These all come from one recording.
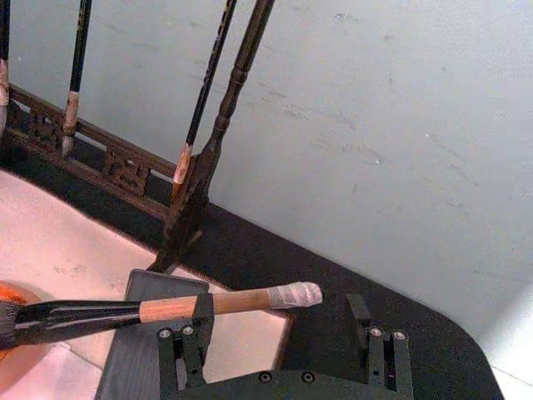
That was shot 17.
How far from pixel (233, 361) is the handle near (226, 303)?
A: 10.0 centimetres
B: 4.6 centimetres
A
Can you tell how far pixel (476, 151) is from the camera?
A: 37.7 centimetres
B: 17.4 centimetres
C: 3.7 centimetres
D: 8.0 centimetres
A
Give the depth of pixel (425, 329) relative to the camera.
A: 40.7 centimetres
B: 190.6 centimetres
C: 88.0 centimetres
A
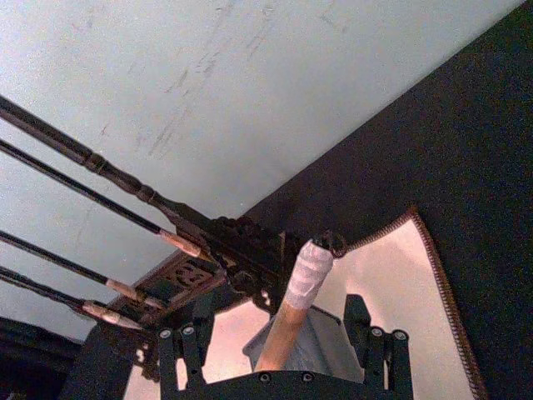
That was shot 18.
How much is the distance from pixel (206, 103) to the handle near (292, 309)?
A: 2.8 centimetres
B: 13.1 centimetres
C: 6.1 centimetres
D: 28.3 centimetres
D
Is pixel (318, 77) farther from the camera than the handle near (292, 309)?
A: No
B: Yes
B
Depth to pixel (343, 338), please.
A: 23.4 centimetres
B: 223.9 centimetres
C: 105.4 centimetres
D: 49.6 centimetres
A
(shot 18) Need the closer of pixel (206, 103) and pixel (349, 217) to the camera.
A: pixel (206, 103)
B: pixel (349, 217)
B
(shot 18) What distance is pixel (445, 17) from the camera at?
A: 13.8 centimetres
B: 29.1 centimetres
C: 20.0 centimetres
B
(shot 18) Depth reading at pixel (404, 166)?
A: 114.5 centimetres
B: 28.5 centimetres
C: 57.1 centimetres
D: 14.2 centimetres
B
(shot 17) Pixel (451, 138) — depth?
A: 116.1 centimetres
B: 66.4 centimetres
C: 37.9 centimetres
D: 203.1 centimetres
C
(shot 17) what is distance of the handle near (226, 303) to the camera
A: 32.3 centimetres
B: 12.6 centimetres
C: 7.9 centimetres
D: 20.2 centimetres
D
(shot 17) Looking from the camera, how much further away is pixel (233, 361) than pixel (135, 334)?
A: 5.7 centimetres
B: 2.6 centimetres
A
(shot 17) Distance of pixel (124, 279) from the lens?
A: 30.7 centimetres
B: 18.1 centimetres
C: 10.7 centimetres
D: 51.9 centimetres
A
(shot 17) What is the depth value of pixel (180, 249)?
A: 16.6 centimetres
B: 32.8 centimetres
B
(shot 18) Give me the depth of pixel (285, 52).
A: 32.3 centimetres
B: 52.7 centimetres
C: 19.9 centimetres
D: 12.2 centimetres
A
